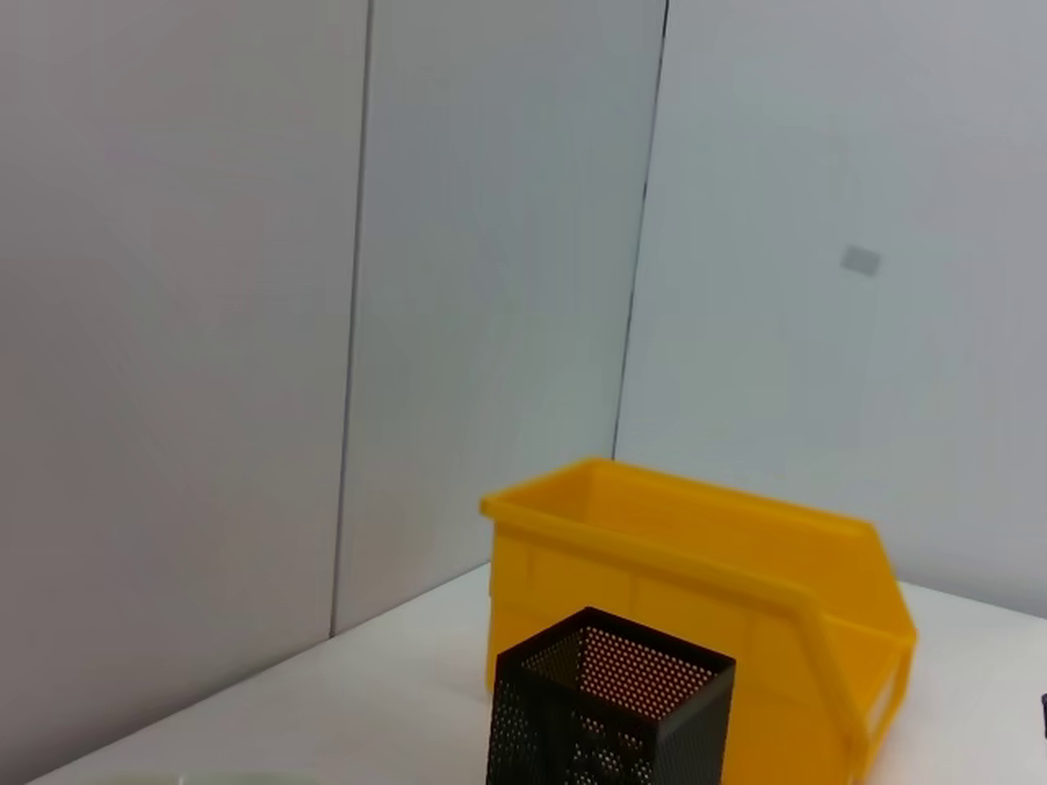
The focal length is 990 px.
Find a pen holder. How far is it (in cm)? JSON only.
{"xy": [606, 705], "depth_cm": 36.2}
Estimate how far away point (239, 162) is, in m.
0.505
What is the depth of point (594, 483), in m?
0.667
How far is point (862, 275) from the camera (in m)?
0.854
